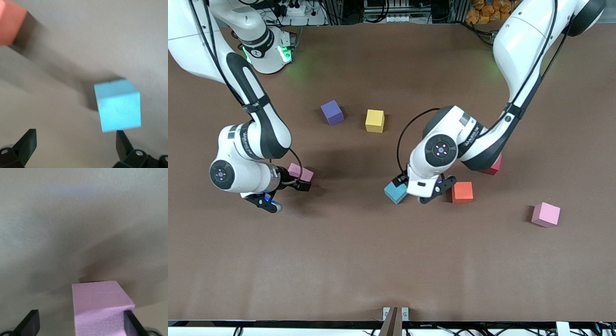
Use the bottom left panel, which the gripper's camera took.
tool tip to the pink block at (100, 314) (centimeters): 3.2
